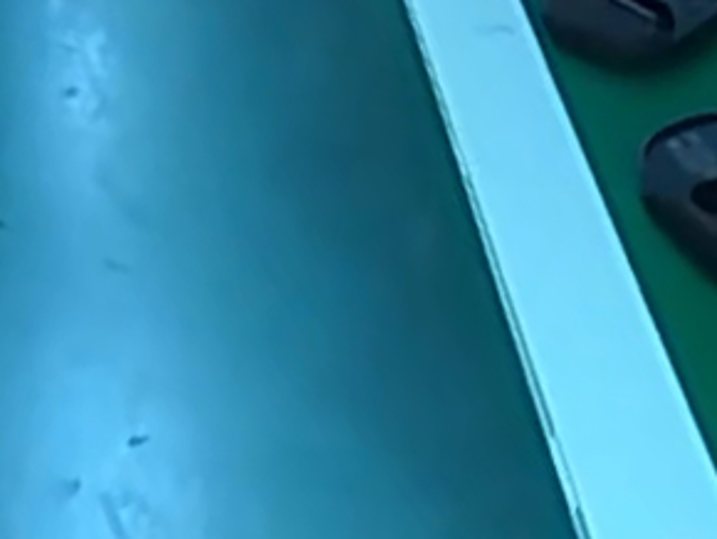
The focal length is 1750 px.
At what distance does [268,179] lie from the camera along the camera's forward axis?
0.546m

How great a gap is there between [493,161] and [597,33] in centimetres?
7.5

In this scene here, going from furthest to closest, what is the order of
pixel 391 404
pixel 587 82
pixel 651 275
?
pixel 587 82 → pixel 651 275 → pixel 391 404

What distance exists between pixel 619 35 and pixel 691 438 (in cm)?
17.9

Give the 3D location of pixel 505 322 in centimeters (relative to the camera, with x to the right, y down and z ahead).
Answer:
(4.2, 1.5, 49.8)

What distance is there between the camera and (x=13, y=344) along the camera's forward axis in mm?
495

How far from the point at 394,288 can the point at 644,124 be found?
115 mm

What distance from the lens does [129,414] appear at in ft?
1.557

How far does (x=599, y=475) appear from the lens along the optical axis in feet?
1.554

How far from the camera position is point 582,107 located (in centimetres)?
58.1

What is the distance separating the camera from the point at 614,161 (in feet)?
1.828

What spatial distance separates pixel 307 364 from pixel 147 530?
0.068 metres

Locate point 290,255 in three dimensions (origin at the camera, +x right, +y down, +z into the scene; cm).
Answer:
(-2.0, -0.4, 52.1)

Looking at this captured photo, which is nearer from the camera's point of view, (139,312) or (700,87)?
(139,312)

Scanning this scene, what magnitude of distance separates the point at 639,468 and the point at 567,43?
184 millimetres

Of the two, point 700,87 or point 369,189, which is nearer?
point 369,189

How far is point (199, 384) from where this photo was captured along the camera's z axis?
482 mm

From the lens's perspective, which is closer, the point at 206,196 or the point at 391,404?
the point at 391,404

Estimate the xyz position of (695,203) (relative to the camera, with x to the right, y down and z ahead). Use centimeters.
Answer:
(10.6, -2.0, 54.1)

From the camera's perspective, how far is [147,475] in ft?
1.507

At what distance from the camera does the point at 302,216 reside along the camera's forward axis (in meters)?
0.533

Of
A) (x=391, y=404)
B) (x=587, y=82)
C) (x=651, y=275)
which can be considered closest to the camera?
(x=391, y=404)
